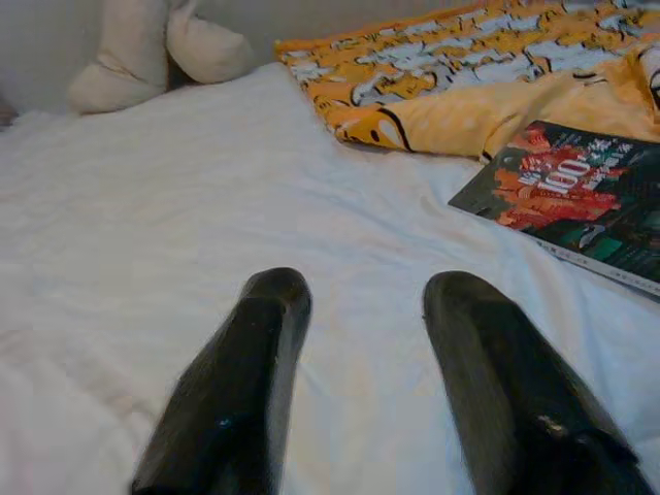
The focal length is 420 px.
1. Camera-to-point (x=468, y=65) range? A rough figure will do. Use a full sentence.
The camera is separated from point (x=468, y=65) by 72 cm.
2. Measure how far point (x=171, y=411) and point (x=468, y=65) are from each other. A rough figure will do. Use a full sentence.
Going straight from point (x=171, y=411) to point (x=468, y=65) covers 79 cm.
3. nearer the camera? point (x=171, y=411) or point (x=123, y=126)
Use a full sentence.
Depth-wise, of point (x=171, y=411) and point (x=123, y=126), the nearer is point (x=171, y=411).
